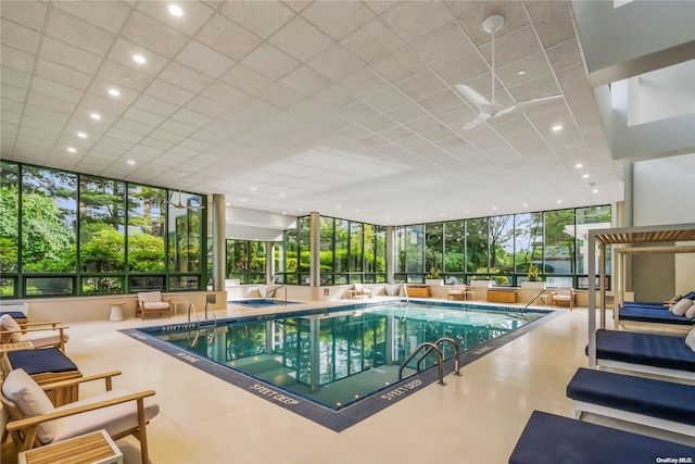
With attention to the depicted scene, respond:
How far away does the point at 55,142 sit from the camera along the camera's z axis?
22.3 ft

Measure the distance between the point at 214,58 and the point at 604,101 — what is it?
6196 mm

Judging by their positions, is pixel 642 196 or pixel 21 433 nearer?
pixel 21 433

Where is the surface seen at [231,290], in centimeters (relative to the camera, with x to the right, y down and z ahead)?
(-514, 261, 1577)

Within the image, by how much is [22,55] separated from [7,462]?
160 inches

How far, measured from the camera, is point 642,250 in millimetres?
6156

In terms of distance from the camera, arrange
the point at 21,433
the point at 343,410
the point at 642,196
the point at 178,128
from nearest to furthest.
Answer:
1. the point at 21,433
2. the point at 343,410
3. the point at 178,128
4. the point at 642,196

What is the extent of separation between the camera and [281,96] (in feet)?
15.9

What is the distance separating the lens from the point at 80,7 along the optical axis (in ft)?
10.5

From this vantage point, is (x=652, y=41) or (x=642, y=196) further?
(x=642, y=196)

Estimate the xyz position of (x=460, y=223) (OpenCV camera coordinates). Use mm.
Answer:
(5293, -405, 16562)

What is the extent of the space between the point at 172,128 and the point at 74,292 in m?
5.82

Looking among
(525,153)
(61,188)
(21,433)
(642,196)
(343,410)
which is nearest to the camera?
(21,433)

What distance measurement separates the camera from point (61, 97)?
16.2 feet

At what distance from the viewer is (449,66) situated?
13.5ft

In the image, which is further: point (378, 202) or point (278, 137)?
point (378, 202)

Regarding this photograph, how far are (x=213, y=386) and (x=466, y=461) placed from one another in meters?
2.97

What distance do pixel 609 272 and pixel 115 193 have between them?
1634 centimetres

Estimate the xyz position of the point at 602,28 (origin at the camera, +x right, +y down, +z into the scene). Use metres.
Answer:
(2.92, -2.33, 4.07)

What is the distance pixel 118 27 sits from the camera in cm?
349

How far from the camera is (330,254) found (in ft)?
51.9

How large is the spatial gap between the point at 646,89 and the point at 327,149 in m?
8.36

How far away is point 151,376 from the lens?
4.59 meters
